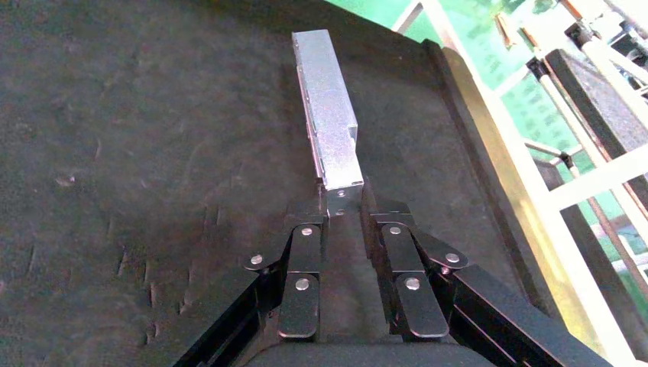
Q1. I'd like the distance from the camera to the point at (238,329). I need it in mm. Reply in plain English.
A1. The distance from the camera to the point at (238,329) is 93 millimetres.

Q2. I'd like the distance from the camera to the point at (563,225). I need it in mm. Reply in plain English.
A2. The distance from the camera to the point at (563,225) is 424 millimetres.

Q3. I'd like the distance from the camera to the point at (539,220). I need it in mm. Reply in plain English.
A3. The distance from the camera to the point at (539,220) is 306 millimetres.

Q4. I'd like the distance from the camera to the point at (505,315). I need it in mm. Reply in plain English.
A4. The distance from the camera to the point at (505,315) is 84 millimetres.

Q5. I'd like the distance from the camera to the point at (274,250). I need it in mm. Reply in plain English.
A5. The distance from the camera to the point at (274,250) is 112 millimetres.

